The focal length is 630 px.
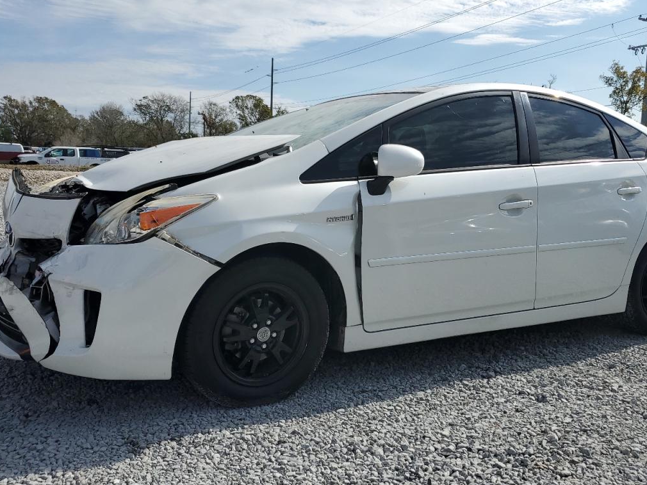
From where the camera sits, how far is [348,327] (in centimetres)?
331

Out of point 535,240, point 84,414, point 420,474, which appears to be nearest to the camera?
point 420,474

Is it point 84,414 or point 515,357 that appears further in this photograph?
point 515,357

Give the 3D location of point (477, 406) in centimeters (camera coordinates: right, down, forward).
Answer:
(79, 84, 323)

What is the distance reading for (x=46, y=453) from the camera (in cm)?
271

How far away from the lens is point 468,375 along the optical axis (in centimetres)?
365

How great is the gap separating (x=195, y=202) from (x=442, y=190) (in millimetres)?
1351

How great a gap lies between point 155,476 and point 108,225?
44.1 inches

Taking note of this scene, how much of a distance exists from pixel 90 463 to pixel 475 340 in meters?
2.60

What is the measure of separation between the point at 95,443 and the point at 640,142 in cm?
397

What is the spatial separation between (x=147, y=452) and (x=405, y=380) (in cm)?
148

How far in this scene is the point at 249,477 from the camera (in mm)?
2554

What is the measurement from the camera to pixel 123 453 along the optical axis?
2.73 metres

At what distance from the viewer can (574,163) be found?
13.2ft

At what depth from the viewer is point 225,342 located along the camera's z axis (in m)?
3.03

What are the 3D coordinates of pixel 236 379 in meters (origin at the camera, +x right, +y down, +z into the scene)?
(-0.42, 0.66, 3.08)

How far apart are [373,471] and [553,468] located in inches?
29.7

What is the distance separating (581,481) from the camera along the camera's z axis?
254cm

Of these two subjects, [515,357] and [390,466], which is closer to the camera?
[390,466]

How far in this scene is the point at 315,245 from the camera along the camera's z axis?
3126 millimetres

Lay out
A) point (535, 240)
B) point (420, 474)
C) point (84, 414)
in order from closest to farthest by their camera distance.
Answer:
point (420, 474) → point (84, 414) → point (535, 240)

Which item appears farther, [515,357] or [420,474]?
[515,357]

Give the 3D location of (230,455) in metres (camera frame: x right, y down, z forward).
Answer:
(-0.40, 0.91, 2.73)
